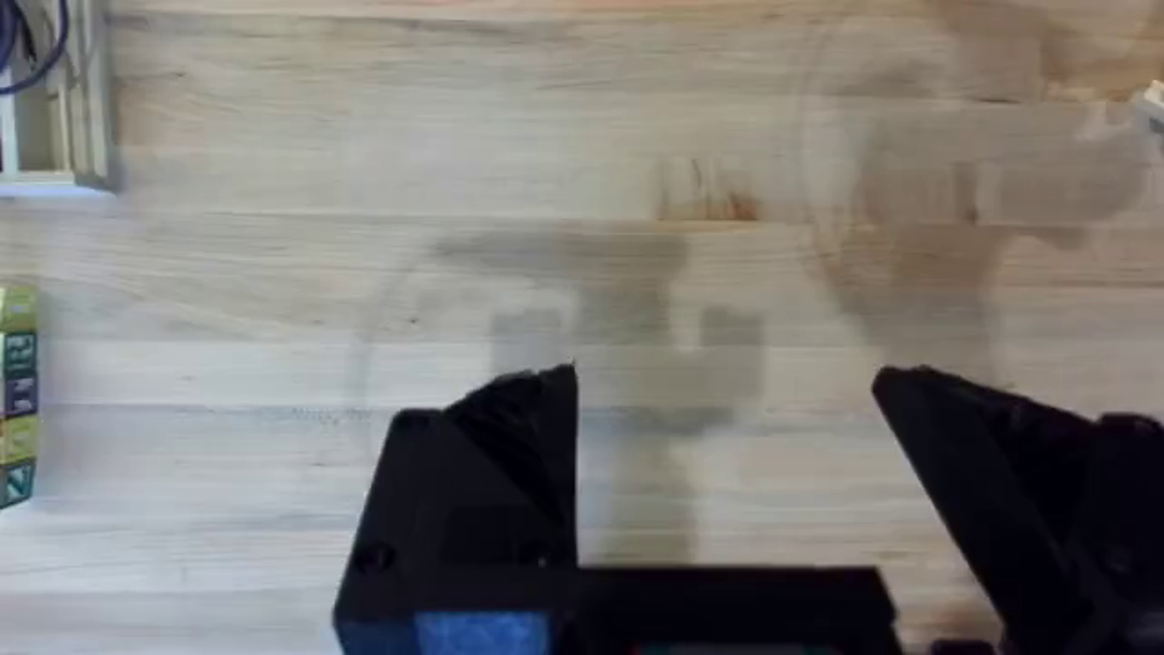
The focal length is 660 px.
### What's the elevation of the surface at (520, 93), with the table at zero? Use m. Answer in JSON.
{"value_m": 0.000}

